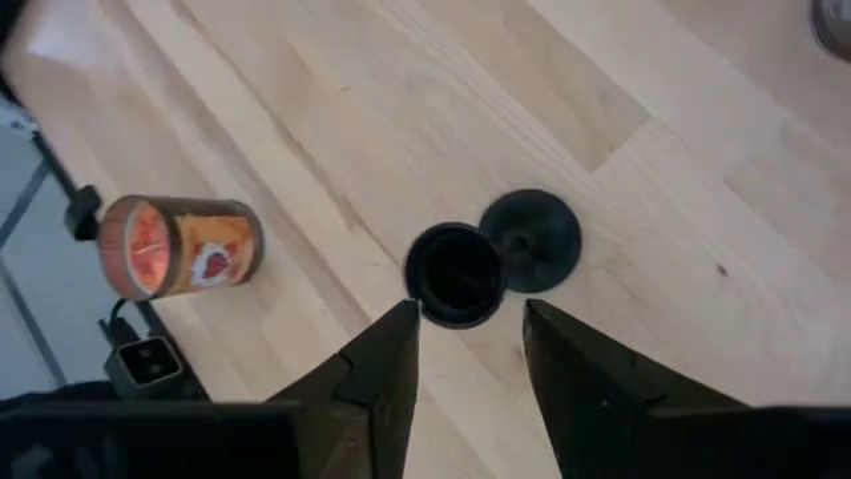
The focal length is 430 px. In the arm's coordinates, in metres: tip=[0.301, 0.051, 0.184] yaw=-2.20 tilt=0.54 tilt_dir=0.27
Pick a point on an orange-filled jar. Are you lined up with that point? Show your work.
Orange-filled jar: pixel (178, 244)
Where the gripper would land: (497, 300)
Offset right in the picture ≈ -0.245 m
Offset up in the picture ≈ 0.011 m
Picture right, in the arm's axes = (cos(yaw), sin(yaw)) = (cos(-2.20), sin(-2.20)) = (-0.589, -0.808)
Picture up, in the arm's axes = (-sin(yaw), cos(yaw)) = (0.808, -0.589)
Move = offset right × picture right + offset up × picture up = -0.245 × (-0.589, -0.808) + 0.011 × (0.808, -0.589) = (0.153, 0.191) m
Target = tip + move = (0.301, 0.051) + (0.153, 0.191) = (0.454, 0.242) m
Distance to move = √(0.153² + 0.191²) = 0.245 m
Lined up (within 0.02 m)? 0.245 ≥ 0.02, so no
